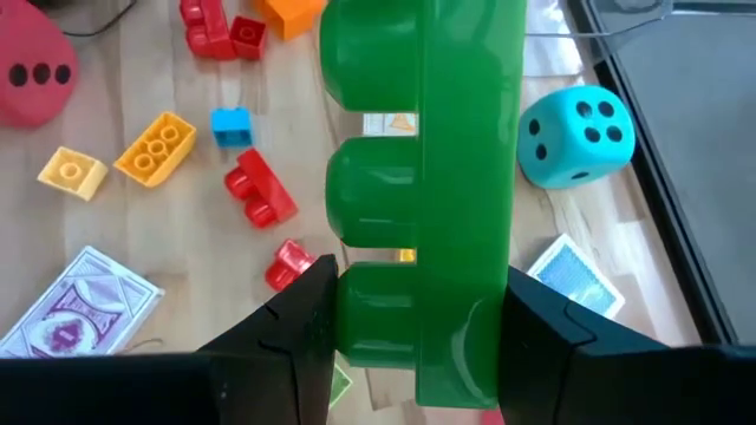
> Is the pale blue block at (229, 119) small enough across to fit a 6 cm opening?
yes
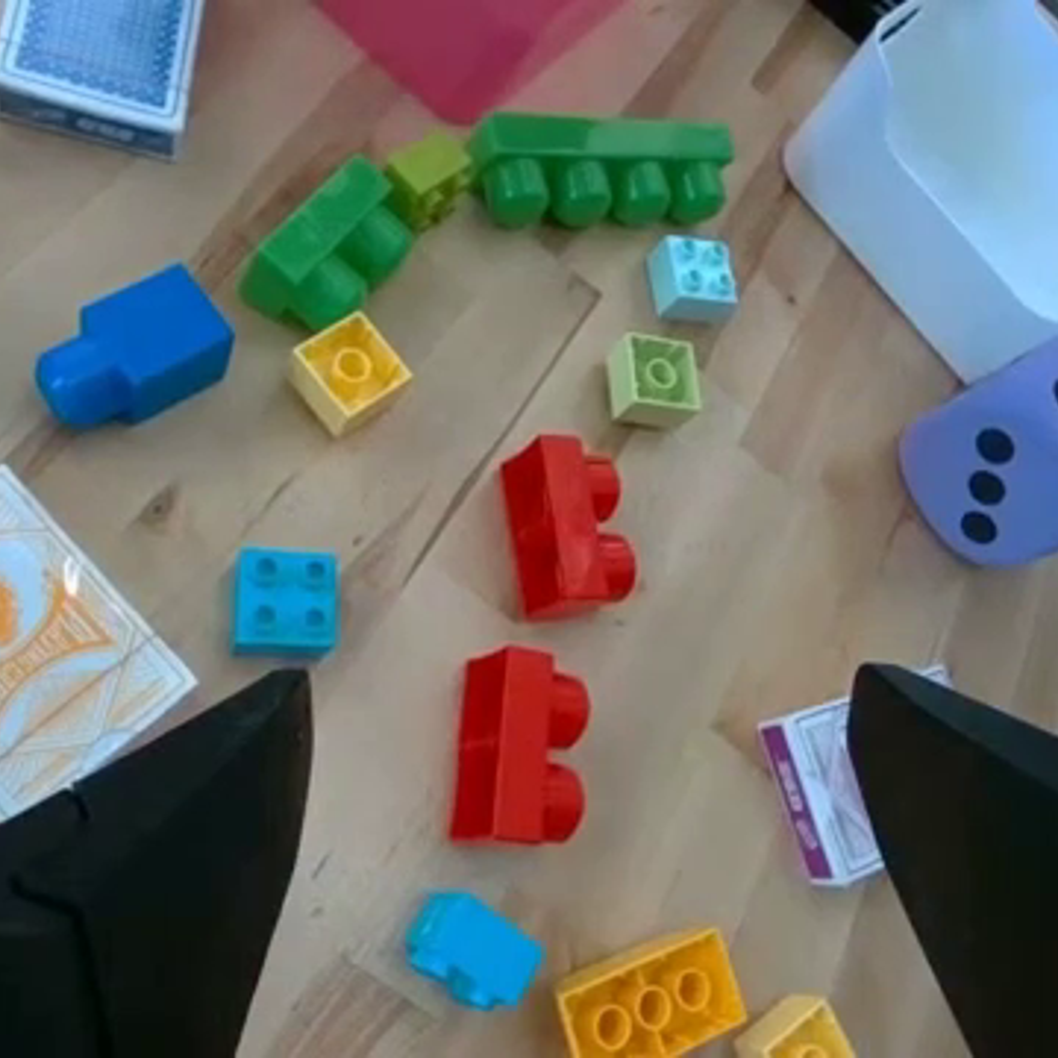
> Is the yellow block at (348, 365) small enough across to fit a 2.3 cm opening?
no
